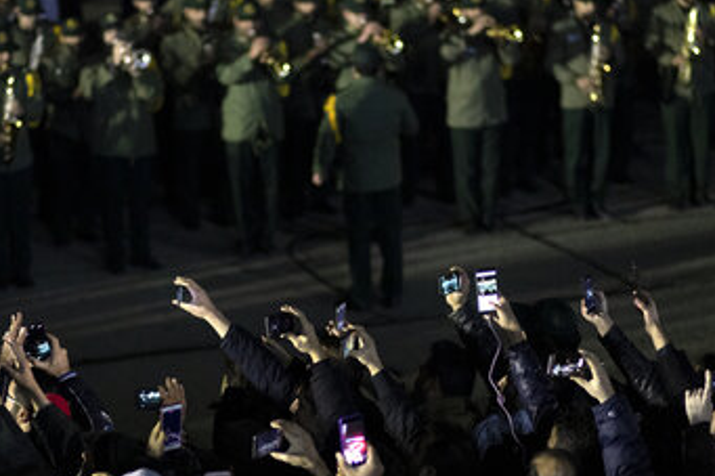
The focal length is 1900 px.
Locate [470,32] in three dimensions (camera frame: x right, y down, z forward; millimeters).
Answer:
(886, -1609, 14902)

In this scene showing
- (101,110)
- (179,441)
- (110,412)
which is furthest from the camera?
(101,110)

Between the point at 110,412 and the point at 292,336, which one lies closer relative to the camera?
the point at 292,336

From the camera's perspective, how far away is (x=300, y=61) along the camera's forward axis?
1522 cm

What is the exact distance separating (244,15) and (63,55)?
4.58 feet

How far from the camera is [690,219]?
1573cm

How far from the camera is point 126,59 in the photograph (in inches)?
546

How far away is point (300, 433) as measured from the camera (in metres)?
7.09

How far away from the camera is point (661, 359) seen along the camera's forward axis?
879 cm

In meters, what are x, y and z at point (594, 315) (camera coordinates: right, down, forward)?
(1.07, 0.35, 8.54)

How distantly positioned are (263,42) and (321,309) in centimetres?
208

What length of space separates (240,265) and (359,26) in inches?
80.2

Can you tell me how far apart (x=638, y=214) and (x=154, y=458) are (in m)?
8.69

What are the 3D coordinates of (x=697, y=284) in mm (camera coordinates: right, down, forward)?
(2513, 342, 14063)

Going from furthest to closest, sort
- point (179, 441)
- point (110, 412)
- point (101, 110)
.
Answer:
point (101, 110) > point (110, 412) > point (179, 441)

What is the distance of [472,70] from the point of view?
14959 mm

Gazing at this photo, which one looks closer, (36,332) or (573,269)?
(36,332)

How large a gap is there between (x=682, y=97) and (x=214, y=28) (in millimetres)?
3872

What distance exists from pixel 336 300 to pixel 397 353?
1091 mm

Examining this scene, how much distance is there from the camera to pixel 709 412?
796cm

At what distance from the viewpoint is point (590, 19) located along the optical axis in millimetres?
15318

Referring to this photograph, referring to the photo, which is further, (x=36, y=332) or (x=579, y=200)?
(x=579, y=200)

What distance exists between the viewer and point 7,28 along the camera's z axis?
44.6 feet
